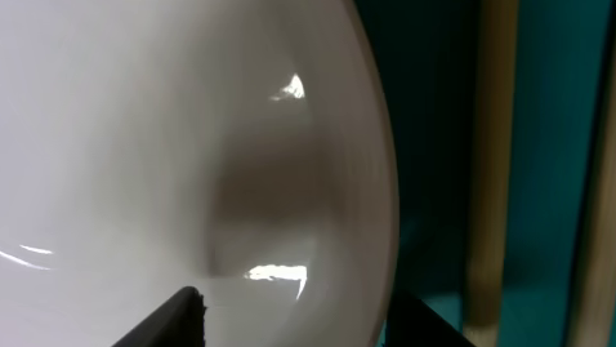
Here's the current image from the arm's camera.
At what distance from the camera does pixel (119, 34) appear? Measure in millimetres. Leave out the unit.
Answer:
87
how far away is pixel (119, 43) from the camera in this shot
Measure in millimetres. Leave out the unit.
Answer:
88
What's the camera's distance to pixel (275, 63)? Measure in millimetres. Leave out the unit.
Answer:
84
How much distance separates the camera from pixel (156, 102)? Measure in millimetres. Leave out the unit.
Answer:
91
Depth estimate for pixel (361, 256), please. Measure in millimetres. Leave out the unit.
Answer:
89
